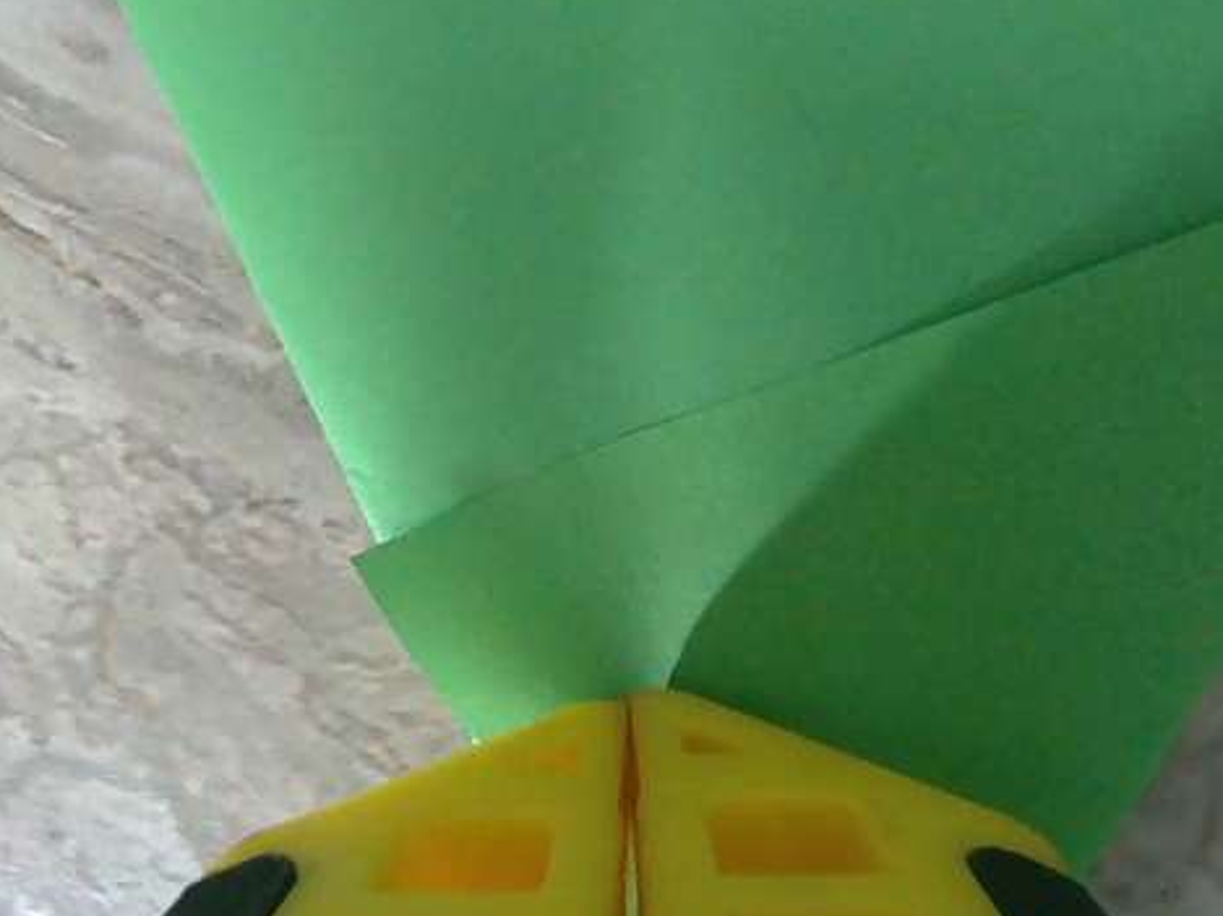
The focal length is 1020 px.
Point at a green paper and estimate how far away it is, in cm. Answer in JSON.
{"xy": [968, 554], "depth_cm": 8.0}
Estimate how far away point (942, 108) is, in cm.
7.6
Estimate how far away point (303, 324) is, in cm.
9.9
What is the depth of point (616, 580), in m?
0.090
